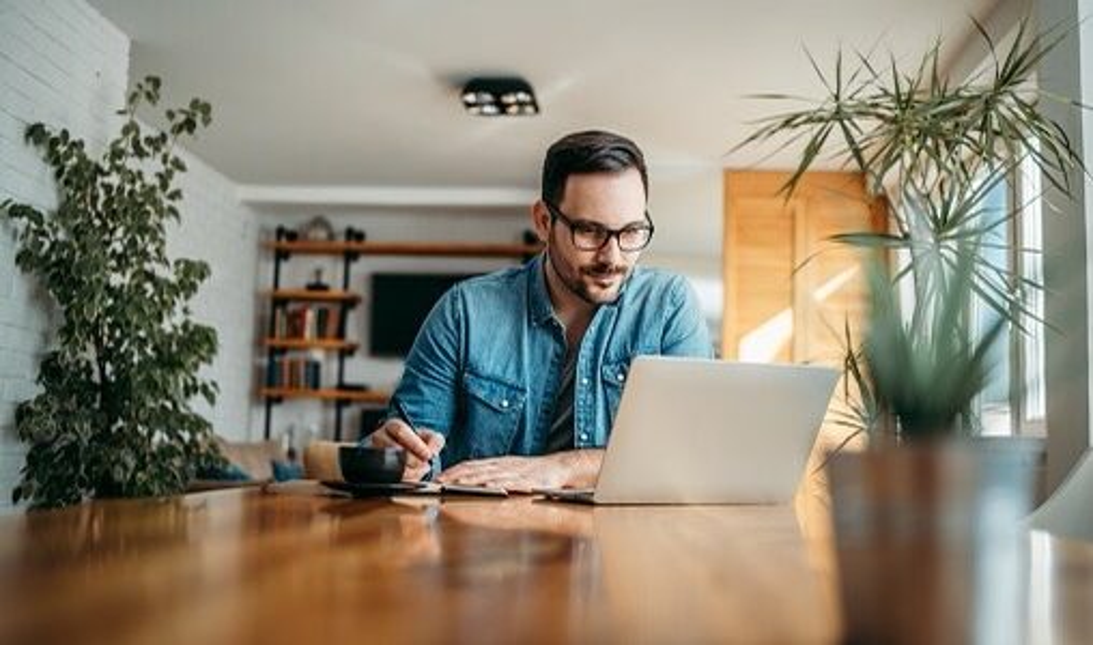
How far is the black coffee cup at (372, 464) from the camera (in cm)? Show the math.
Edge pixels: (338, 464), (404, 464)
Real size ~ 8.9 cm
Apparent size = 404 - 338 = 66 px
Focal length ~ 1100 px
Distance = focal length * real size / apparent size = 1100 * 8.9 / 66 = 148.3 cm
